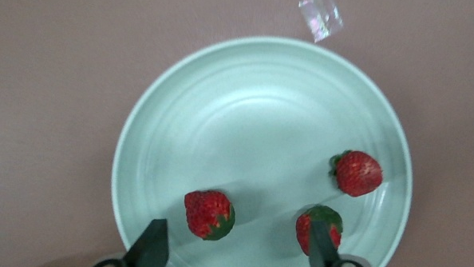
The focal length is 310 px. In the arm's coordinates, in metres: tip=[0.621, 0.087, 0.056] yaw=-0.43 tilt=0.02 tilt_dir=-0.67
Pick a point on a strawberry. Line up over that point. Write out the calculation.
Strawberry: pixel (210, 211)
Going straight down, the gripper lands at: (242, 192)
Gap right in the image ≈ -0.020 m
Gap up in the image ≈ -0.005 m
Image right, in the arm's axes = (cos(yaw), sin(yaw)) = (cos(-0.43), sin(-0.43)) = (0.909, -0.417)
Image up, in the arm's axes = (-sin(yaw), cos(yaw)) = (0.417, 0.909)
Move = gap right * image right + gap up * image up = -0.020 * (0.909, -0.417) + (-0.005) * (0.417, 0.909) = (-0.020, 0.004) m
Goal = tip + move = (0.621, 0.087) + (-0.020, 0.004) = (0.601, 0.091) m
Distance to move = sqrt((-0.020)^2 + 0.004^2) = 0.02040 m
Lined up already (within 0.02 m)? 0.02040 >= 0.02, so no
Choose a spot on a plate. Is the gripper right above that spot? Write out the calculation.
Plate: pixel (247, 119)
Going straight down, the gripper lands at: (242, 192)
Gap right in the image ≈ 0.005 m
Gap up in the image ≈ 0.053 m
Image right, in the arm's axes = (cos(yaw), sin(yaw)) = (cos(-0.43), sin(-0.43)) = (0.909, -0.417)
Image up, in the arm's axes = (-sin(yaw), cos(yaw)) = (0.417, 0.909)
Move = gap right * image right + gap up * image up = 0.005 * (0.909, -0.417) + 0.053 * (0.417, 0.909) = (0.027, 0.046) m
Goal = tip + move = (0.621, 0.087) + (0.027, 0.046) = (0.648, 0.133) m
Distance to move = sqrt(0.027^2 + 0.046^2) = 0.053 m
Lined up (within 0.02 m)? 0.053 >= 0.02, so no
